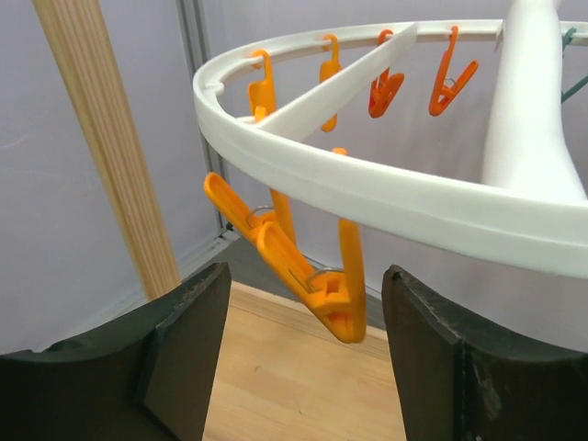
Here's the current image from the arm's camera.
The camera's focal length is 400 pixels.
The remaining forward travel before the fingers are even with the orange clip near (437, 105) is 24.4 centimetres.
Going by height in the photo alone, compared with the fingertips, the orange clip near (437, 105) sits higher.
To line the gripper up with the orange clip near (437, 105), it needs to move 12.4 centimetres to the right.
